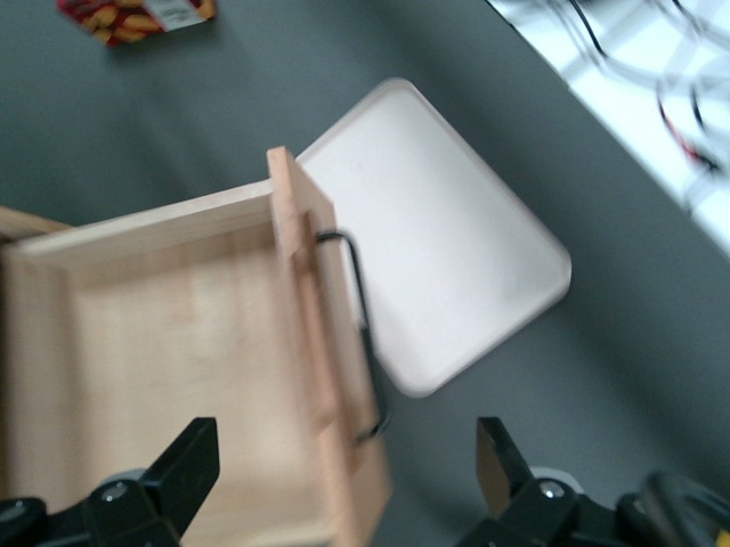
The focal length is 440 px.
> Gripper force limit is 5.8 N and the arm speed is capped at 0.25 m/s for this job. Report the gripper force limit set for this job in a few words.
5.8 N
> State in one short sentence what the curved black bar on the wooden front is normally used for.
It is used for pulling the drawer open and pushing it shut.
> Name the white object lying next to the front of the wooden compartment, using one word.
Tray
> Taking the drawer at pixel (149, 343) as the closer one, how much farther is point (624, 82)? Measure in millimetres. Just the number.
174
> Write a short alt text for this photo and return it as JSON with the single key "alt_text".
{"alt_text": "An open, empty wooden drawer beside a white tray on a grey surface, with black gripper fingers at the bottom edge."}
